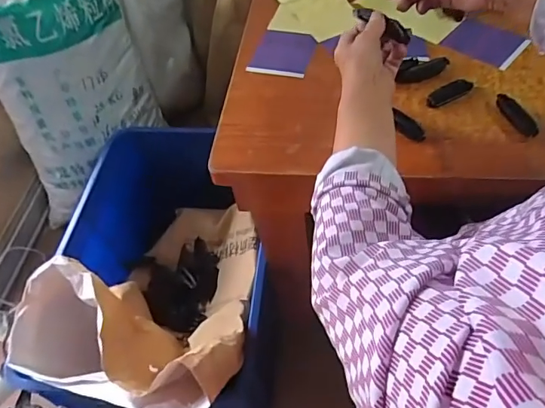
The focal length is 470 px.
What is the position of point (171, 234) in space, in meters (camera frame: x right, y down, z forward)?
(-0.235, 0.072, 1.117)

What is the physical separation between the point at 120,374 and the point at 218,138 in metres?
0.35

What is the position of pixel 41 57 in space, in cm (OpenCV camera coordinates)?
(-49.6, -31.6, 104.5)

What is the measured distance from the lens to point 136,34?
51.40 inches

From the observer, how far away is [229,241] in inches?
41.57

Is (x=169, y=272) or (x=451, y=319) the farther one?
(x=169, y=272)

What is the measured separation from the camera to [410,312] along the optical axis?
24.9cm

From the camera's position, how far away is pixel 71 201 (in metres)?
1.24

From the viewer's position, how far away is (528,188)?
560 mm

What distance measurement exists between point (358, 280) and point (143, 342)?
1.921ft

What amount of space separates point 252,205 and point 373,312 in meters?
0.43

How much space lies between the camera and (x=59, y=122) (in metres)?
1.13

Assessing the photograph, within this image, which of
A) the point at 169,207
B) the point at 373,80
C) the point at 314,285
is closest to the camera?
the point at 314,285

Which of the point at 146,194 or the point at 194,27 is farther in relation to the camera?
the point at 194,27

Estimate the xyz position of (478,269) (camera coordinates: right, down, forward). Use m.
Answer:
(0.101, 0.032, 0.223)

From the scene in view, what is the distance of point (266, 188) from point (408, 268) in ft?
1.22

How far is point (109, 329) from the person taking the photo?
2.280 ft

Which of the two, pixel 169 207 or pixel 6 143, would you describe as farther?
pixel 6 143

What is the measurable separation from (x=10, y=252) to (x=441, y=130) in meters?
1.03

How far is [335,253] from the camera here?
0.34 meters

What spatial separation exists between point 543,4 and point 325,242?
1.071ft

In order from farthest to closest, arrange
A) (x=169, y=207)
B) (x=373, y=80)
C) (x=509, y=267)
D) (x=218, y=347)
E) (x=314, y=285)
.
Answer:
(x=169, y=207) → (x=218, y=347) → (x=373, y=80) → (x=314, y=285) → (x=509, y=267)

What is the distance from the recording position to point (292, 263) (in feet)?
2.72
